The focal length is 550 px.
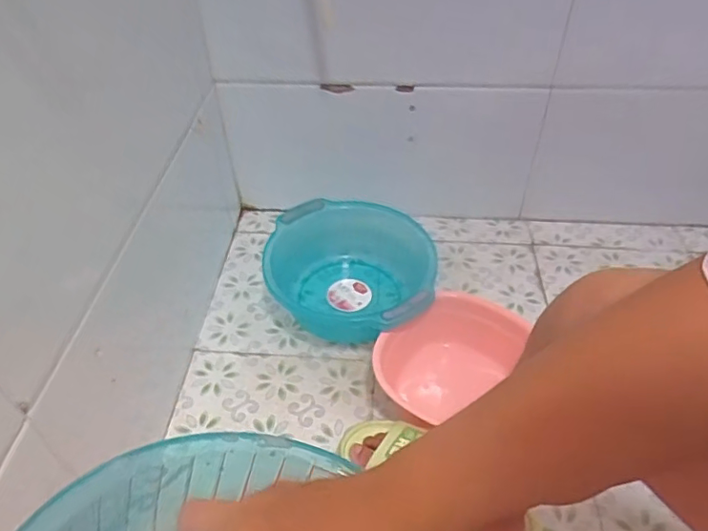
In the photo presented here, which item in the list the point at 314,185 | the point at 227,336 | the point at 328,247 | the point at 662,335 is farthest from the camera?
the point at 314,185

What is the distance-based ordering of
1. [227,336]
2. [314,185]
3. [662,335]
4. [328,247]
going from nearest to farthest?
[662,335] < [227,336] < [328,247] < [314,185]

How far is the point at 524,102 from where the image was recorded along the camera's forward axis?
1.040 meters

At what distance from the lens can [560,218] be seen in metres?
1.176

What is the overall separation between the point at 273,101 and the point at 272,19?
0.581 feet

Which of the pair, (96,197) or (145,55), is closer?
(145,55)

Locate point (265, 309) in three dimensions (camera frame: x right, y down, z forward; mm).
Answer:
(-162, 81, 1006)

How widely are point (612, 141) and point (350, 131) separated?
0.500 metres

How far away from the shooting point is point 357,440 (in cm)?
77.1

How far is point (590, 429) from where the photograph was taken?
24.9cm

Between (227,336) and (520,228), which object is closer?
(227,336)

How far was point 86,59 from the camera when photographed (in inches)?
37.72

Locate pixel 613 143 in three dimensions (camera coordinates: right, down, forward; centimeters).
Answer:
(48.4, -22.8, 102.9)

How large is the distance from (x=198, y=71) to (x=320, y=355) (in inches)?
22.42

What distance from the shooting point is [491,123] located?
1106mm

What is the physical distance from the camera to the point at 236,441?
12.47 inches

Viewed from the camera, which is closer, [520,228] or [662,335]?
[662,335]

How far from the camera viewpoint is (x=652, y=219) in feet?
3.827

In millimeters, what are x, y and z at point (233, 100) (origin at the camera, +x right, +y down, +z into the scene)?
(-235, -321, 1065)

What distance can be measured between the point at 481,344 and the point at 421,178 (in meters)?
0.498

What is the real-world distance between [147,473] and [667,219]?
1.192 metres

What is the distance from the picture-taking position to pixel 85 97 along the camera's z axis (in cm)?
100.1

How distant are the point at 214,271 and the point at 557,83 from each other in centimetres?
72.3
